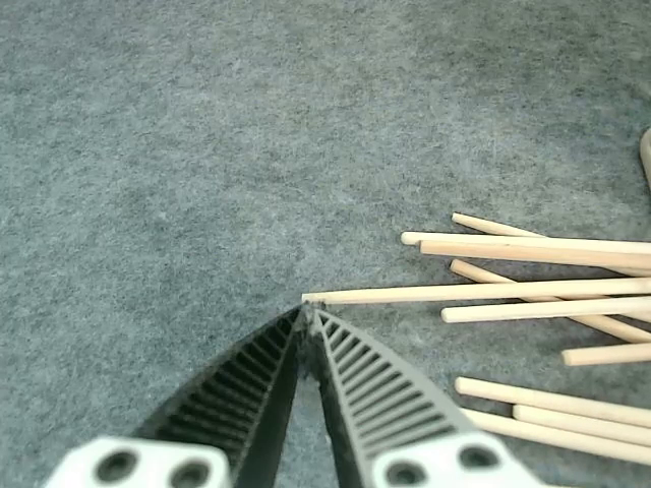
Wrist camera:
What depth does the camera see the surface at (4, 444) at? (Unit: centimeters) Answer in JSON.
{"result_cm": 17.9}
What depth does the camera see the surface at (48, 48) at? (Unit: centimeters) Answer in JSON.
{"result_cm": 30.2}
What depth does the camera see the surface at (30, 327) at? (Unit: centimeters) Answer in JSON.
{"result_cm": 20.3}
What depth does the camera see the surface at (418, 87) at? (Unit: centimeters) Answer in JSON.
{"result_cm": 24.0}
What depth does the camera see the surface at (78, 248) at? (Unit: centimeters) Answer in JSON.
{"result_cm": 22.0}
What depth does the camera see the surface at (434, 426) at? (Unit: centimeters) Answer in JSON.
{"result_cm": 8.4}
